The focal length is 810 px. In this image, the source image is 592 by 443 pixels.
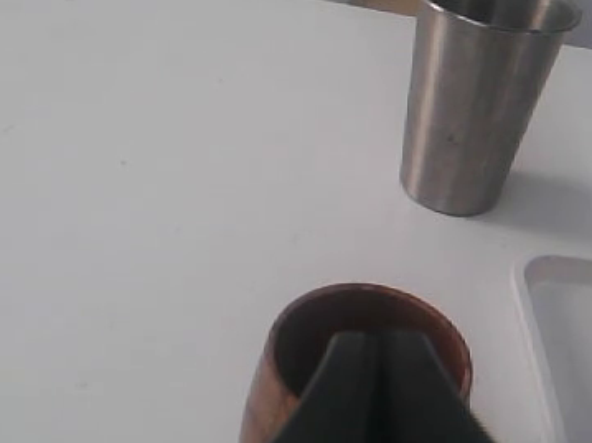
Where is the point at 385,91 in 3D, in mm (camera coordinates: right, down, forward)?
(66, -97, 596)

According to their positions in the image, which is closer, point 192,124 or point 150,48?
point 192,124

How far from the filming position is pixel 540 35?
385 millimetres

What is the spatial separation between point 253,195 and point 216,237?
4.6 centimetres

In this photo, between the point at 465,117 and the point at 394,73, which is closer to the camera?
the point at 465,117

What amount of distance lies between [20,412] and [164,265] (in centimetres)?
10.1

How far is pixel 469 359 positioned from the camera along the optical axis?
0.277 meters

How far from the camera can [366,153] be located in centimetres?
51.7

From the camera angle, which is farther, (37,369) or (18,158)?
(18,158)

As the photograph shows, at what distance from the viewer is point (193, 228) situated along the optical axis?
0.434m

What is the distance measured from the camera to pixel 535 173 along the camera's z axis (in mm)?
520

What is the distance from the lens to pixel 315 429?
0.088m

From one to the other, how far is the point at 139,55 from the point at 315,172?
18.7 centimetres

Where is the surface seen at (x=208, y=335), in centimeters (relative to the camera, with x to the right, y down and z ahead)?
(-3.8, 5.0, 37.2)

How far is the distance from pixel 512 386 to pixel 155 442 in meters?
0.155

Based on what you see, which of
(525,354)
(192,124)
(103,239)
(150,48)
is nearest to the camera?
(525,354)

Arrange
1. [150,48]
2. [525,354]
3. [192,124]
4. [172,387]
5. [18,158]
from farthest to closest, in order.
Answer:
[150,48] > [192,124] > [18,158] > [525,354] > [172,387]

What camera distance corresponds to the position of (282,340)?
0.276 m

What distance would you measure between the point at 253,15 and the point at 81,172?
0.277m

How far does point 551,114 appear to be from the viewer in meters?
0.597

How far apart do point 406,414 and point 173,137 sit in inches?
16.98

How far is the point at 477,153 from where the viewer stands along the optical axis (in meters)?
0.437

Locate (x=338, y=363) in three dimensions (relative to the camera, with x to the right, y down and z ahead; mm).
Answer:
(5, 18, 103)
